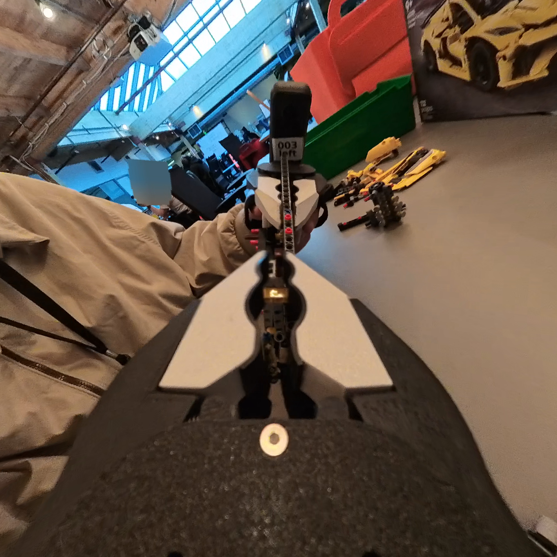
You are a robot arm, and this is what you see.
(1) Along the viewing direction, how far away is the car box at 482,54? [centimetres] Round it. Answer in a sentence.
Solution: Measured from the camera, the car box at 482,54 is 34 cm away.
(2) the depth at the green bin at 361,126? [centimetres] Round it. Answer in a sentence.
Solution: From the viewpoint of this photo, the green bin at 361,126 is 53 cm away.
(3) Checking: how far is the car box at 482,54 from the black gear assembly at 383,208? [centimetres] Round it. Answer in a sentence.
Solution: The car box at 482,54 and the black gear assembly at 383,208 are 28 cm apart.
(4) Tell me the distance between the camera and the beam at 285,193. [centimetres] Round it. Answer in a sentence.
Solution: As far as I can tell, the beam at 285,193 is 22 cm from the camera.
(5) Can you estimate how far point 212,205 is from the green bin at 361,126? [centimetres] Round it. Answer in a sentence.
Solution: From the green bin at 361,126 to point 212,205 it is 112 cm.
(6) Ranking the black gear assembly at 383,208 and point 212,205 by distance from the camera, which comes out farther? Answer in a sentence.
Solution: Of the pair the black gear assembly at 383,208 and point 212,205, the one farther out is point 212,205.
